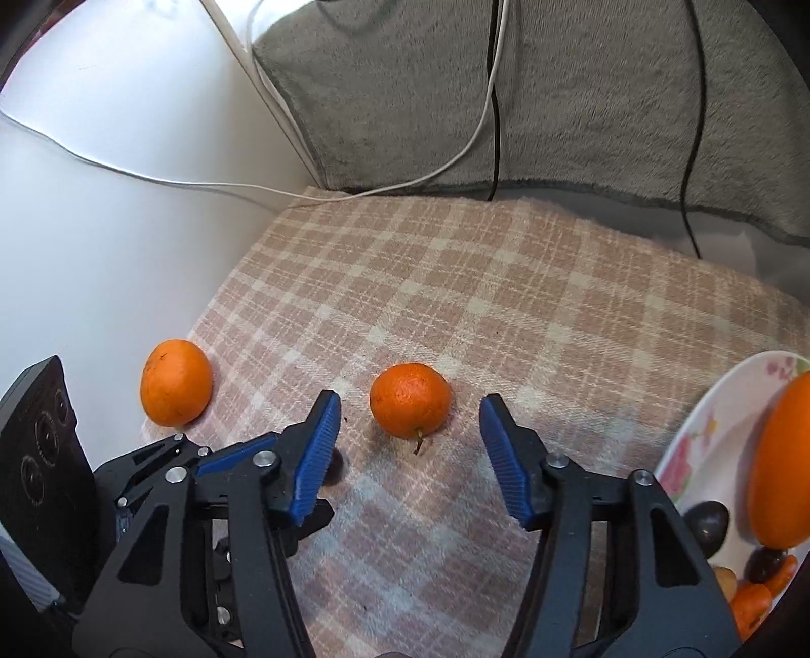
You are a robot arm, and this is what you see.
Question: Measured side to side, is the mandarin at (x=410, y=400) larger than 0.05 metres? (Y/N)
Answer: N

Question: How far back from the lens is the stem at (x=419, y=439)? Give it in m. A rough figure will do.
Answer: 0.14 metres

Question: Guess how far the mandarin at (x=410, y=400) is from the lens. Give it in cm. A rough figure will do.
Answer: 13 centimetres

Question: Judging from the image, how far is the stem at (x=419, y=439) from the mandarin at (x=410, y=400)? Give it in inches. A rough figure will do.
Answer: 1 inch

